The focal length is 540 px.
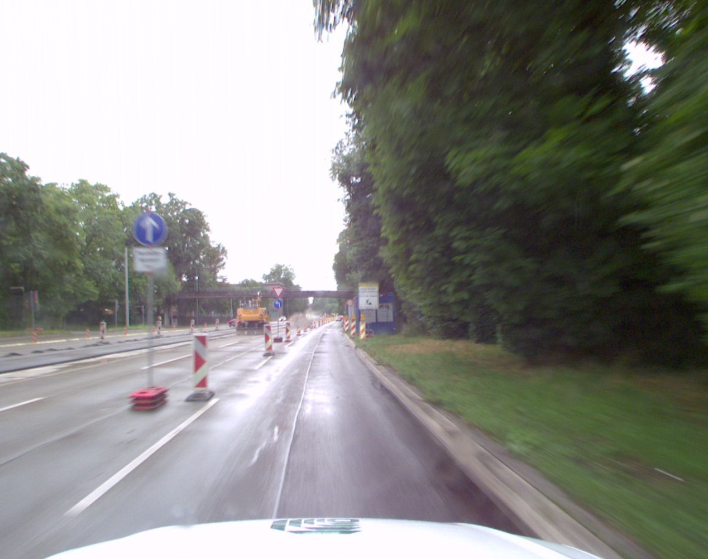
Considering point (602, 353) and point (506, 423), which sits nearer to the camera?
point (506, 423)

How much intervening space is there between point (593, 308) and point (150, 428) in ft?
25.6

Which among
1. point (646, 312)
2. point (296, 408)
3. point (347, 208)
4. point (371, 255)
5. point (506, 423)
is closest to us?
point (506, 423)

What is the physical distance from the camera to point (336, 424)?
7682 millimetres

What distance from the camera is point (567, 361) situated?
1109 cm

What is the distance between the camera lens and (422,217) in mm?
11714

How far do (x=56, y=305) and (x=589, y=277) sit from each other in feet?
167

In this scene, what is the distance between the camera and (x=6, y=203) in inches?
1576

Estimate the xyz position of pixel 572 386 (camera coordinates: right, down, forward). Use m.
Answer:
(3.14, 1.56, 8.15)

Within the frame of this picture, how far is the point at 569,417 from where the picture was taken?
652cm

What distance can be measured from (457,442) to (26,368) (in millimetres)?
15496

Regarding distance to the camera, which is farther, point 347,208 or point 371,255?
point 347,208

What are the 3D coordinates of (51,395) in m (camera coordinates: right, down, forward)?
(-6.13, 2.32, 10.32)

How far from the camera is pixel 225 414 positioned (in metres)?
8.42

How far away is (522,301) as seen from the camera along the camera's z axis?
9559 millimetres

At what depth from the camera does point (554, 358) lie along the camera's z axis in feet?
36.5

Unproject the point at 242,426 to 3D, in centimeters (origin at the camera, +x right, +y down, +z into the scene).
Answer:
(-161, 207, 747)

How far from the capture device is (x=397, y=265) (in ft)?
41.5

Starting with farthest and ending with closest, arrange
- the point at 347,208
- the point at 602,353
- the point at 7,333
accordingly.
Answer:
the point at 347,208 > the point at 7,333 > the point at 602,353

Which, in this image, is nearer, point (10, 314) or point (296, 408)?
point (296, 408)

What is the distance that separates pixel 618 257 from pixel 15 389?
12.3m

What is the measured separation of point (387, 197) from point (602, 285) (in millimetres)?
4491

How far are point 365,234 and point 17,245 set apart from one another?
2838 cm
